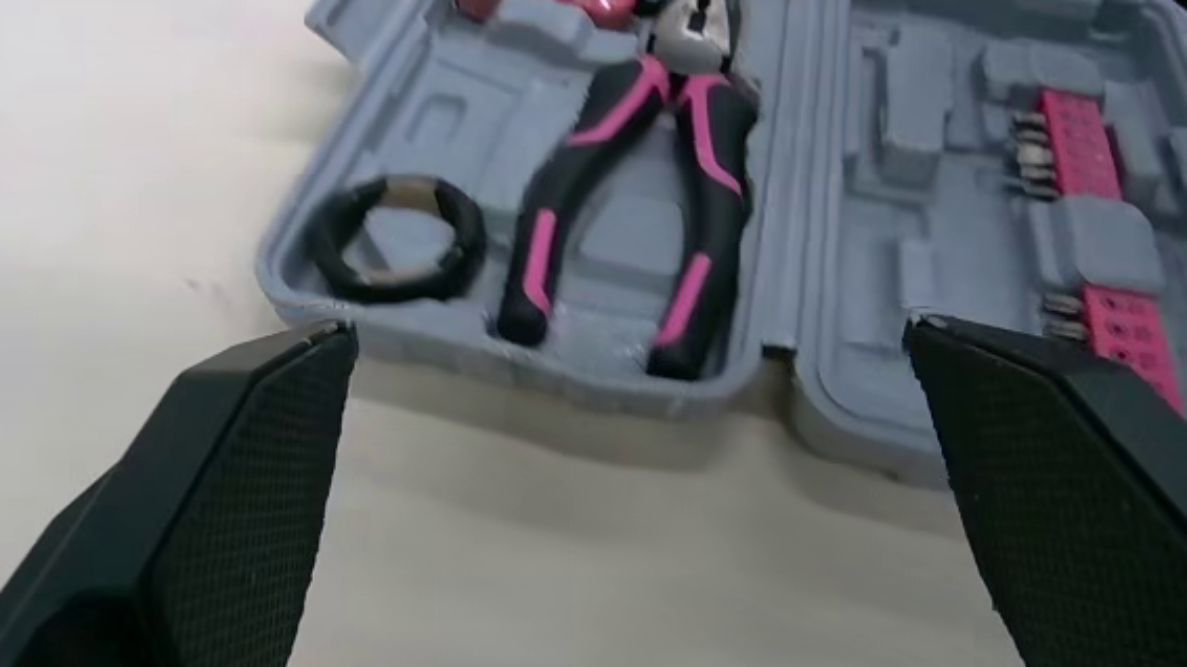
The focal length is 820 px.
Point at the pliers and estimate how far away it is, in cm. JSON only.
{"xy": [682, 76], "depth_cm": 24.9}
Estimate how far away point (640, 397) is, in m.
0.176
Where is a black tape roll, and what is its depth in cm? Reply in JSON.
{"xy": [435, 280], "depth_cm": 19.7}
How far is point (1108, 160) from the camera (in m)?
0.227
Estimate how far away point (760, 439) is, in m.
0.189
